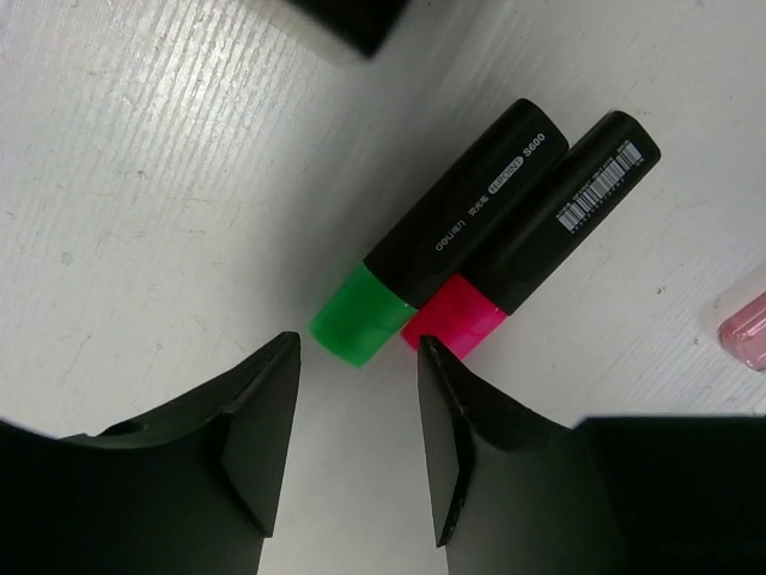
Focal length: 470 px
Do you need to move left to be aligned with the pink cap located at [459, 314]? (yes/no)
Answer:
no
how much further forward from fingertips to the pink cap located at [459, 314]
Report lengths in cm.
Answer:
About 1.7cm, forward only.
